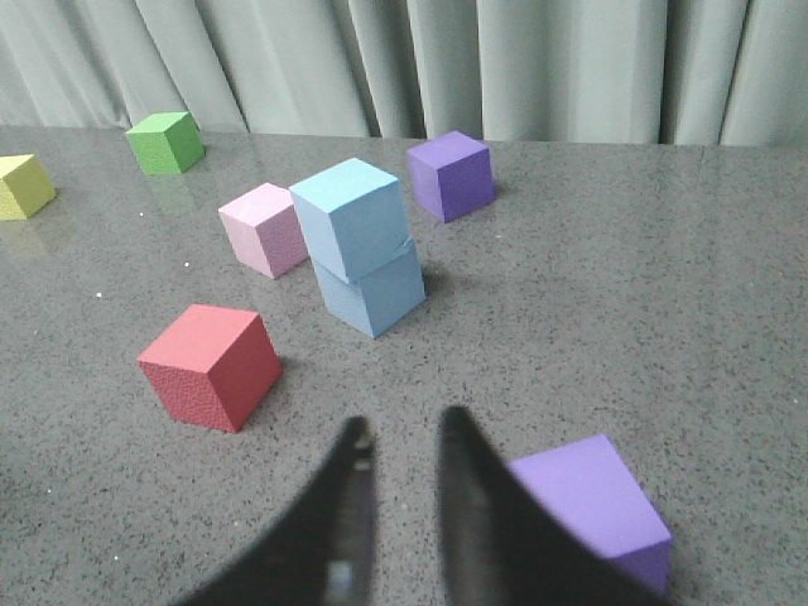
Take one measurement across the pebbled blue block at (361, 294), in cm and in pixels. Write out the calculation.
True span ~ 8.2 cm
Opposite edges: (325, 302), (422, 282)
Span in pixels = sqrt((422 - 325)**2 + (302 - 282)**2) = 99 px
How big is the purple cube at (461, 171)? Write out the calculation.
True span ~ 8.3 cm
Opposite edges: (413, 191), (490, 160)
Span in pixels = sqrt((490 - 413)**2 + (191 - 160)**2) = 83 px
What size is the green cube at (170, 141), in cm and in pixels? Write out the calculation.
True span ~ 8.4 cm
Opposite edges: (136, 156), (197, 130)
Span in pixels = sqrt((197 - 136)**2 + (156 - 130)**2) = 66 px
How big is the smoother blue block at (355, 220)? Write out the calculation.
True span ~ 8.1 cm
Opposite edges: (332, 168), (377, 267)
Span in pixels = sqrt((377 - 332)**2 + (267 - 168)**2) = 109 px
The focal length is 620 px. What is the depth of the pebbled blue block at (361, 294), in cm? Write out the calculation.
Depth = focal length * true span / span in pixels = 620 * 8.2 / 99 = 51.4 cm
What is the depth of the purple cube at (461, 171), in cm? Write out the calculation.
Depth = focal length * true span / span in pixels = 620 * 8.3 / 83 = 62.0 cm
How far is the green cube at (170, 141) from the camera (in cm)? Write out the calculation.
Depth = focal length * true span / span in pixels = 620 * 8.4 / 66 = 78.9 cm
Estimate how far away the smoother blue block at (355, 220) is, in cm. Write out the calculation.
Depth = focal length * true span / span in pixels = 620 * 8.1 / 109 = 46.1 cm
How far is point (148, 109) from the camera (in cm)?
95.5
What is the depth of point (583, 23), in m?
0.641
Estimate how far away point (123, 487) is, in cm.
41.4
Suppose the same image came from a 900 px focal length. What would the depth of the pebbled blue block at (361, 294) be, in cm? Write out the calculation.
Depth = focal length * true span / span in pixels = 900 * 8.2 / 99 = 74.5 cm
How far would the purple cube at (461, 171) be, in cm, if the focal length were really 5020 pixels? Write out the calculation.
Depth = focal length * true span / span in pixels = 5020 * 8.3 / 83 = 502.0 cm
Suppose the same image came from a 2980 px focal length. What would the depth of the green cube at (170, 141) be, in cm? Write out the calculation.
Depth = focal length * true span / span in pixels = 2980 * 8.4 / 66 = 379.3 cm
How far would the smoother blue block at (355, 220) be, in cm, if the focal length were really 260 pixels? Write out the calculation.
Depth = focal length * true span / span in pixels = 260 * 8.1 / 109 = 19.3 cm
